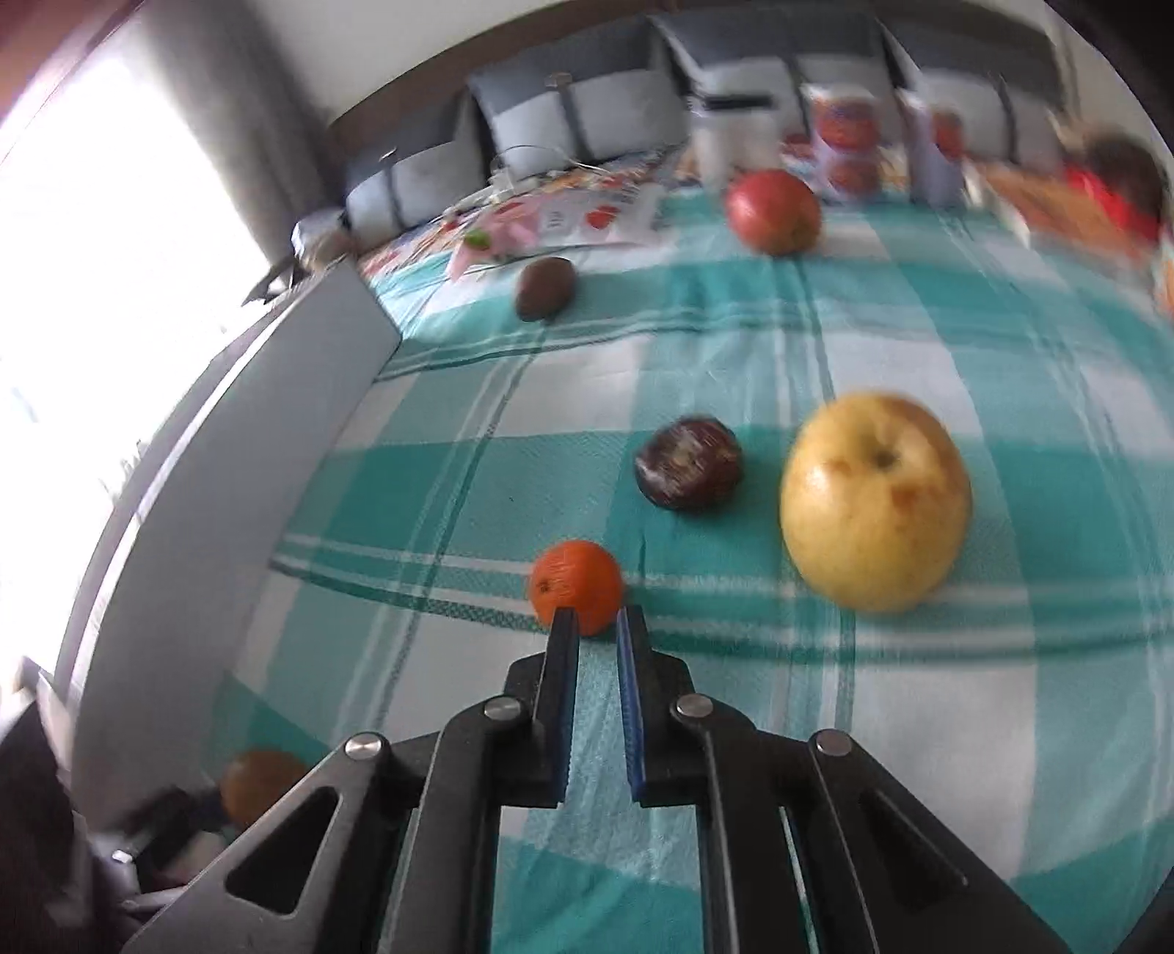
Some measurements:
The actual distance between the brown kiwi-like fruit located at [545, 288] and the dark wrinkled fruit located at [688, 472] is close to 8 inches.
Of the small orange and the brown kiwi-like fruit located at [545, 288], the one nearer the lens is the small orange.
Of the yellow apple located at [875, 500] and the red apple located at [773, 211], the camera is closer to the yellow apple.
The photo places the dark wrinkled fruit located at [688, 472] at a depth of 6 inches.
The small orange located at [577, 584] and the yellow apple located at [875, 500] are 4 inches apart.
